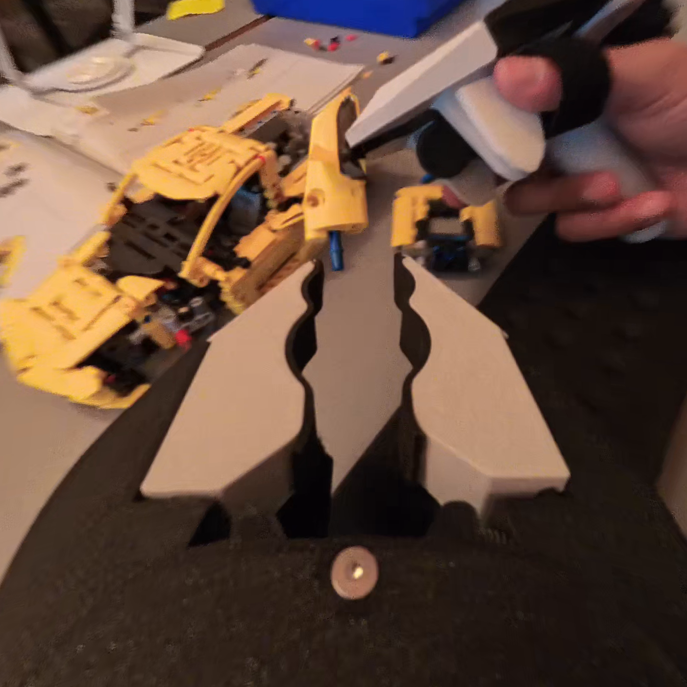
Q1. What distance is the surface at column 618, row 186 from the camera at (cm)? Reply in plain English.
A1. The surface at column 618, row 186 has a depth from the camera of 16.1 cm.

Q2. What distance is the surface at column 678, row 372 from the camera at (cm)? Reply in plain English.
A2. The surface at column 678, row 372 has a depth from the camera of 16.8 cm.

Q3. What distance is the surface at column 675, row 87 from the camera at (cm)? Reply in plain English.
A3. The surface at column 675, row 87 has a depth from the camera of 13.4 cm.

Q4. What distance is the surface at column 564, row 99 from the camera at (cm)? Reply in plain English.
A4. The surface at column 564, row 99 has a depth from the camera of 13.3 cm.

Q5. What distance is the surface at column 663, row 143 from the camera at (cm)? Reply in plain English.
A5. The surface at column 663, row 143 has a depth from the camera of 15.2 cm.

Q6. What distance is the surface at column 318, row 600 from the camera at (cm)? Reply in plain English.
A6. The surface at column 318, row 600 has a depth from the camera of 5.2 cm.

